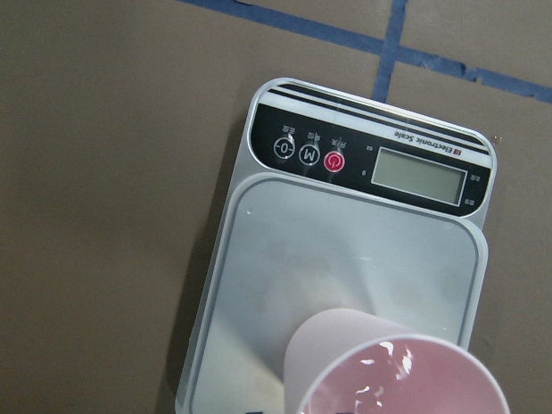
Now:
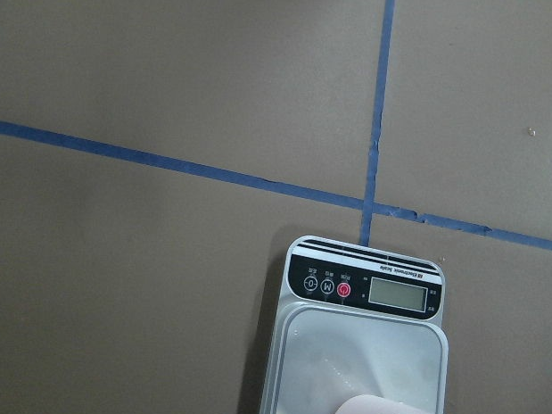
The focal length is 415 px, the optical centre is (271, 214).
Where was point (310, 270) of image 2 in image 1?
[285, 129]
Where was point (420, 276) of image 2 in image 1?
[457, 152]
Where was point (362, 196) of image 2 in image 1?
[382, 35]
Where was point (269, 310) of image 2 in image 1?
[228, 187]
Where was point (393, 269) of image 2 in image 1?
[415, 139]
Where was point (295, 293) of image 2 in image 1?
[259, 159]
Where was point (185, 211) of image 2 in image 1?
[114, 39]
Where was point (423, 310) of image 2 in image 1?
[456, 202]
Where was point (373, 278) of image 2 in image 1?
[381, 149]
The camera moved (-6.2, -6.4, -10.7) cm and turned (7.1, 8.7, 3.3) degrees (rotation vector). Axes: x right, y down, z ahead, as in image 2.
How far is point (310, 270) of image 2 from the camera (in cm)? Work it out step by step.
In image 1: (285, 129)
Lens distortion: small
Corrected for the turn = (285, 129) rotated by (-7.1, -8.7, -3.3) degrees = (219, 182)
Shift in x = 219 - 310 = -91 px
Pixels from centre = 219 - 271 = -52 px
Depth = (focal length × move right - pixels from centre × move ahead) / shift = (415 × (-6.2) - (-52) × (-10.7)) / (-91) = (-2573 - 556.4) / (-91) = -3129.4 / (-91) = 34.4 cm
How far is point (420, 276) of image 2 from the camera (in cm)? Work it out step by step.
In image 1: (457, 152)
Lens distortion: small
Corrected for the turn = (457, 152) rotated by (-7.1, -8.7, -3.3) degrees = (382, 198)
Shift in y = 198 - 276 = -78 px
Pixels from centre = 198 - 214 = -16 px
Depth = (focal length × move down - pixels from centre × move ahead) / shift = (415 × (-6.4) - (-16) × (-10.7)) / (-78) = (-2656 - 171.2) / (-78) = -2827.2 / (-78) = 36.2 cm
